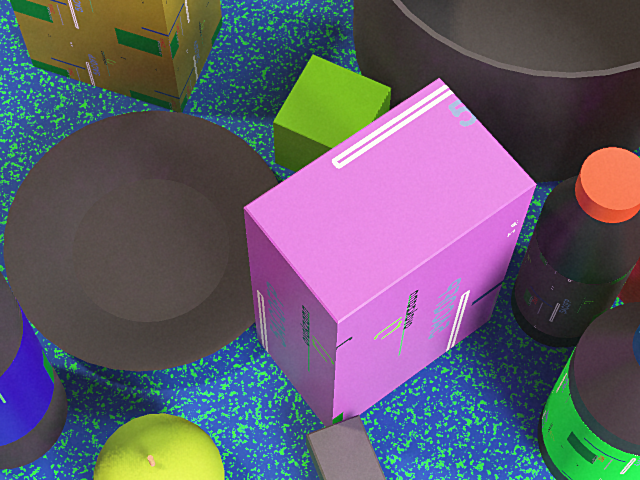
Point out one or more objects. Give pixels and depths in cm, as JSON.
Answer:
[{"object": "plate", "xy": [137, 240], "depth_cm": 70.8}, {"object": "bottle", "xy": [580, 250], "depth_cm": 59.1}]

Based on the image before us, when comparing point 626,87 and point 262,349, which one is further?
point 262,349

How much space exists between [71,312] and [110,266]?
0.113 ft

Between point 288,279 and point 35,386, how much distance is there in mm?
137

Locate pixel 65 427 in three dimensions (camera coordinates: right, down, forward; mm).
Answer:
(-129, 95, 670)

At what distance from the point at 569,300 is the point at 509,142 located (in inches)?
3.92

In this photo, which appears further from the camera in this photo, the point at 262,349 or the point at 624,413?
the point at 262,349

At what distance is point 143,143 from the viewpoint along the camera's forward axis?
722mm

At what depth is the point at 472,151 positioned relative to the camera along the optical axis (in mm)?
556

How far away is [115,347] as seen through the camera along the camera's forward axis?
26.43 inches

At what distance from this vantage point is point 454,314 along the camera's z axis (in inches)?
25.04

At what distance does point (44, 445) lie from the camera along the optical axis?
65.5 centimetres

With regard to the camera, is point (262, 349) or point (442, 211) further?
point (262, 349)

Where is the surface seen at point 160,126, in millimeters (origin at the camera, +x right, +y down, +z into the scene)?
(-87, -62, 721)

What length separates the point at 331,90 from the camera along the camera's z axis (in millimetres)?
698

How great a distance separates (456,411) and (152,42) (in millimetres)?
245

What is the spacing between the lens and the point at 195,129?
0.719 m

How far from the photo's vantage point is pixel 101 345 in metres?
0.671
